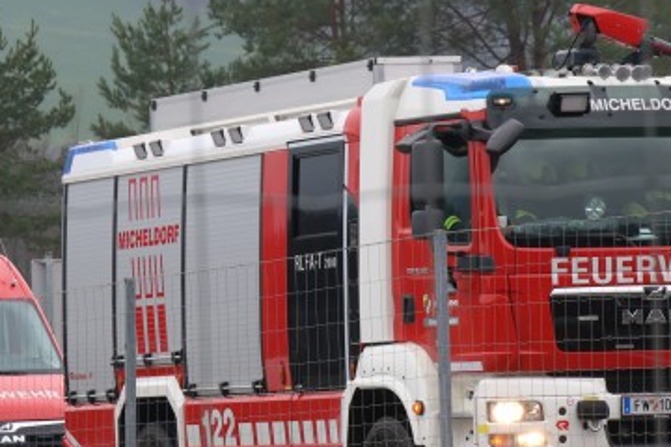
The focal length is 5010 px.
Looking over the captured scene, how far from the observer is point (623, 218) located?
23.7m

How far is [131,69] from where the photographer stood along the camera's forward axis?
31.1 metres

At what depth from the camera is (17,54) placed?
2687cm

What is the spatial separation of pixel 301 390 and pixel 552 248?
2624 millimetres

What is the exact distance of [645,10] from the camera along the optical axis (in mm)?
43786

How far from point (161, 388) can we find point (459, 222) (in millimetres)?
4802

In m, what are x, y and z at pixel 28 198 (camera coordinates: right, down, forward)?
(-2.24, -0.18, 36.56)

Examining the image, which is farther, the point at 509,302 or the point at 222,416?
the point at 222,416

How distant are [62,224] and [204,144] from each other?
3.07 metres

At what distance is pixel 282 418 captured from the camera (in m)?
26.8

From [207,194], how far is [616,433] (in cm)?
674

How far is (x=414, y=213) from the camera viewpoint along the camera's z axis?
81.5ft

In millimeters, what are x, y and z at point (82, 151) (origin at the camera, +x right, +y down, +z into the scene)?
(-1605, -456, 31849)

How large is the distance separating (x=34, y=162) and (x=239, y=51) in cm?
484

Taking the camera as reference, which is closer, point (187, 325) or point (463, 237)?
point (463, 237)

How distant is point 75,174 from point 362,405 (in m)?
7.49

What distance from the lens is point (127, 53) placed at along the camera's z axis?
2937 cm

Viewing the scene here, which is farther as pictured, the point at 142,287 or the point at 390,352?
the point at 142,287

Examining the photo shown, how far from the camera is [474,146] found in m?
24.7

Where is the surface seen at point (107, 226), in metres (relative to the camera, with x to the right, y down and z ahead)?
(-1.42, 0.02, 31.20)

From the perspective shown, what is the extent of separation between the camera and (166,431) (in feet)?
94.4
